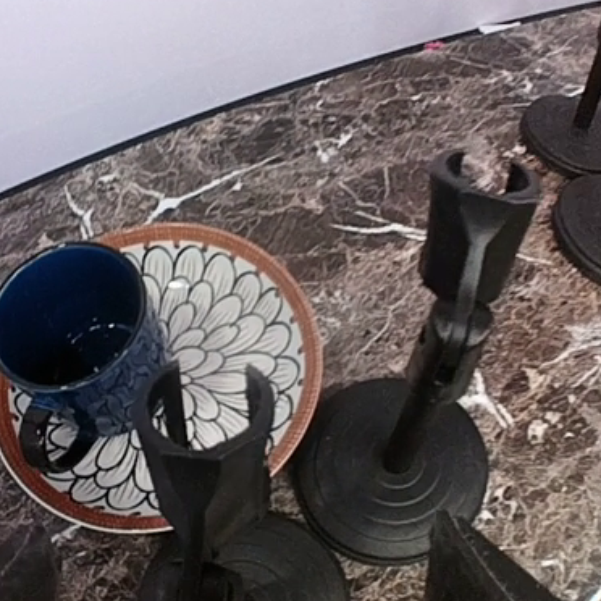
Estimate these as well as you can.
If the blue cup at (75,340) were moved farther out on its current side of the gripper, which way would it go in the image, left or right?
left
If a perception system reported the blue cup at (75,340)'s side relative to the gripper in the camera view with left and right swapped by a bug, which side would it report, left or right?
right
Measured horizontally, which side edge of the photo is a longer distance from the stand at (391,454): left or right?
left
